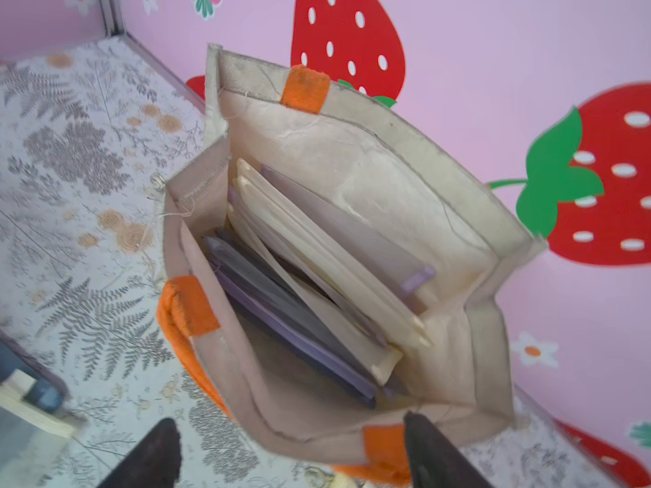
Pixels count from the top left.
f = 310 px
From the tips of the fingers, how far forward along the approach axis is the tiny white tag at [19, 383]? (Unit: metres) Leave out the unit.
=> 0.162
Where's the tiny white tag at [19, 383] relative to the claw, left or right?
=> left
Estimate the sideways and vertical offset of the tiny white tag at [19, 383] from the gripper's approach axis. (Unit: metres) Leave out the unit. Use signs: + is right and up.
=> [-0.278, -0.153]
